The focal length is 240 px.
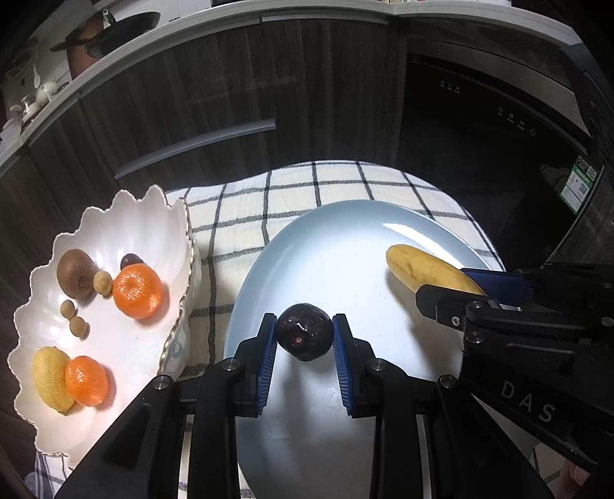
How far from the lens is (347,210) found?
220 millimetres

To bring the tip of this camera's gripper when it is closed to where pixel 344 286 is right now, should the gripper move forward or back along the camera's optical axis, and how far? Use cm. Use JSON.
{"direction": "forward", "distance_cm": 6.0}

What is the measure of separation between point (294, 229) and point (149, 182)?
74.1 centimetres

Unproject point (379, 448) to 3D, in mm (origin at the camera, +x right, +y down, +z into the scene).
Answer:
(19, 47, 43)

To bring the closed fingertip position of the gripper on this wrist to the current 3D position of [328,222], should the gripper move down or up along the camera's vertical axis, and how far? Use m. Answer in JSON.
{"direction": "up", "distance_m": 0.071}

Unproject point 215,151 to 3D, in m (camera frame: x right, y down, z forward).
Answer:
(-0.281, -0.344, 0.652)

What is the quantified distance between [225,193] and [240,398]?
10.88 inches

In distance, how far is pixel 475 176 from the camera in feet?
1.341

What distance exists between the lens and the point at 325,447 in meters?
0.116

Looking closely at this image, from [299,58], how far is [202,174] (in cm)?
48.1

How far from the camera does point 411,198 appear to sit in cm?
25.7

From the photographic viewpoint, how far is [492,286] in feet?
0.346

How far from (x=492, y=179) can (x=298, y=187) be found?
41.6cm

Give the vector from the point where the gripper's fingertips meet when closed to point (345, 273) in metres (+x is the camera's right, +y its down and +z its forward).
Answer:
(0.035, -0.024, 0.067)

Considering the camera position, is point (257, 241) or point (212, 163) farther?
point (212, 163)

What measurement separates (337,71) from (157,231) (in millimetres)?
644

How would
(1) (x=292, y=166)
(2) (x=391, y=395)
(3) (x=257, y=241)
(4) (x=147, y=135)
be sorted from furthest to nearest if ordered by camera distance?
(4) (x=147, y=135) > (1) (x=292, y=166) > (3) (x=257, y=241) > (2) (x=391, y=395)

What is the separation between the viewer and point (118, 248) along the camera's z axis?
0.741ft

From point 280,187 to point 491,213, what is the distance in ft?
1.483

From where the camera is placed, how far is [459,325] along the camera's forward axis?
89mm

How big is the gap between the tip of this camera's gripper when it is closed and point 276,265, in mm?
73

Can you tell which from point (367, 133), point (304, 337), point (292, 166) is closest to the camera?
point (304, 337)

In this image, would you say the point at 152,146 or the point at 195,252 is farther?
the point at 152,146

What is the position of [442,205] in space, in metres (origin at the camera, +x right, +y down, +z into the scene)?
(0.169, -0.068, 0.248)

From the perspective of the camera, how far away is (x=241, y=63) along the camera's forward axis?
0.451 m

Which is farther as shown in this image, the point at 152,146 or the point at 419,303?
the point at 152,146

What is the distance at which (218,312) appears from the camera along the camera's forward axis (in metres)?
0.188
